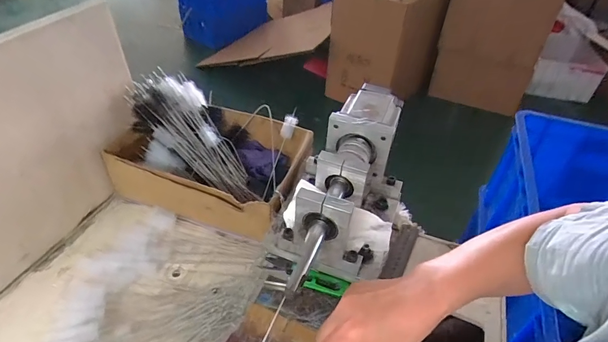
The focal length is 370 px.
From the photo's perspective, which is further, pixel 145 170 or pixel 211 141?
pixel 211 141

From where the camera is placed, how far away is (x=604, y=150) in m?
0.807

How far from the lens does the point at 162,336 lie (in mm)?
437

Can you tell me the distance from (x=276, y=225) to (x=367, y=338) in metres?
0.204

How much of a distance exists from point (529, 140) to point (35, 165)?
0.927 meters

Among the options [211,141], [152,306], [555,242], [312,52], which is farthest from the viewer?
[312,52]

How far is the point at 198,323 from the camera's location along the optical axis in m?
0.452

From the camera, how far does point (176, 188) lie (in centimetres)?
51.7

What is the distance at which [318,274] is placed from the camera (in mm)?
458

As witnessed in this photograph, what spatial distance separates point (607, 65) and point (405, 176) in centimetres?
149.9

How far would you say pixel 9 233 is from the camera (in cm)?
46.1

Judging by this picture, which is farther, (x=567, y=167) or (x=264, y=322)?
(x=567, y=167)

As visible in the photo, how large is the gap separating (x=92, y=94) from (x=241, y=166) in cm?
23.4

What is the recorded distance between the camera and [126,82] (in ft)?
1.869

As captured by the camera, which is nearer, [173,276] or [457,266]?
[457,266]

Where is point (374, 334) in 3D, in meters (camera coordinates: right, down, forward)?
(0.060, 0.138, 0.309)

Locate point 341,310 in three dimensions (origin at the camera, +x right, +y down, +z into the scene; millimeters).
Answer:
(34, 125, 329)

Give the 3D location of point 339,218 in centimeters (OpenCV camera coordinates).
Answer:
(3.7, 4.9, 37.8)

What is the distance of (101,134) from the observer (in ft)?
1.811

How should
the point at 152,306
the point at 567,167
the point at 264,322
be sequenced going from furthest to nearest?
1. the point at 567,167
2. the point at 152,306
3. the point at 264,322

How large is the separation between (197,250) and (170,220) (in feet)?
0.215

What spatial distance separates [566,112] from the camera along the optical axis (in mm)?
2360

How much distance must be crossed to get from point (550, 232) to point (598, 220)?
0.036 m
